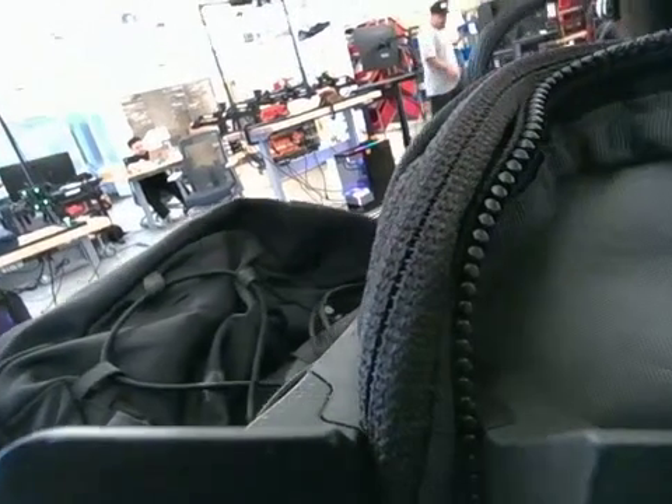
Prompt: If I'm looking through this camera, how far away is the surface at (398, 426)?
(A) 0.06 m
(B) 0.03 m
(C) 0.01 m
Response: A

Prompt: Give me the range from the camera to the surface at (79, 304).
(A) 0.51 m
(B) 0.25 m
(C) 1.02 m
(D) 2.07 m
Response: B

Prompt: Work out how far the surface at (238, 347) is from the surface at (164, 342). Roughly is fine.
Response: 0.04 m

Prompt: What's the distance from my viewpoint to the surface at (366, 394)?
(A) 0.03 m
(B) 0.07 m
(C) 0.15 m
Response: B

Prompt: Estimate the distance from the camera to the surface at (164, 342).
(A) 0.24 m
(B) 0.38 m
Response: A

